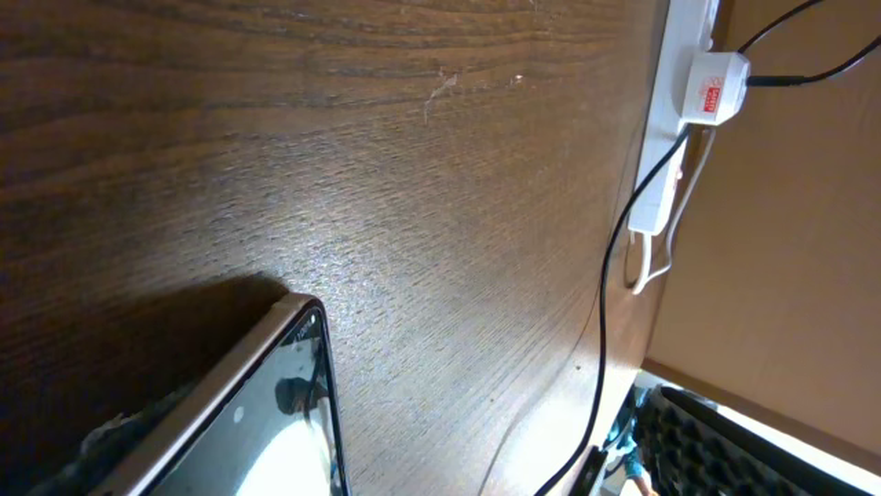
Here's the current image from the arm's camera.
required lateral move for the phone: left
